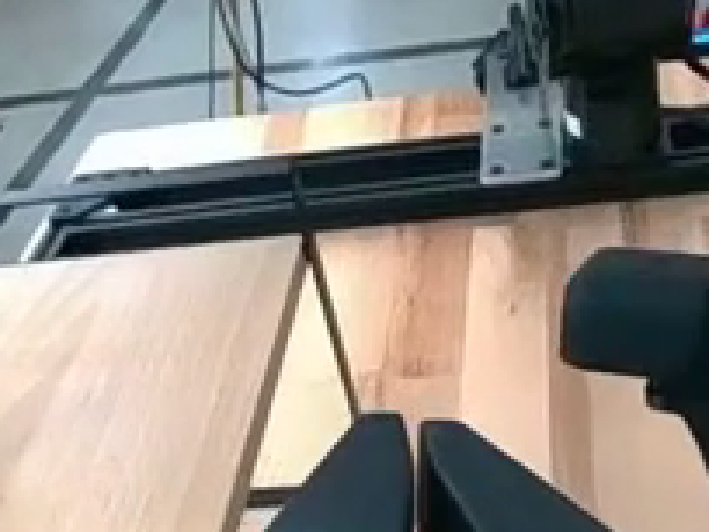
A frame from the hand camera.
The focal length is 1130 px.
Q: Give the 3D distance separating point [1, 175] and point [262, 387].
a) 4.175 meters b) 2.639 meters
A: b
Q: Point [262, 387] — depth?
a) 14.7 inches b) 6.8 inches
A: a
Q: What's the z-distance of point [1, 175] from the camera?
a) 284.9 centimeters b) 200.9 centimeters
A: a
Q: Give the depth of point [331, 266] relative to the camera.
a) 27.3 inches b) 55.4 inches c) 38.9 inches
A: a
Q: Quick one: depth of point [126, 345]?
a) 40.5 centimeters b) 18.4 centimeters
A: a
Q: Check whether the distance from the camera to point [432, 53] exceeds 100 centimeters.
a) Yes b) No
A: a
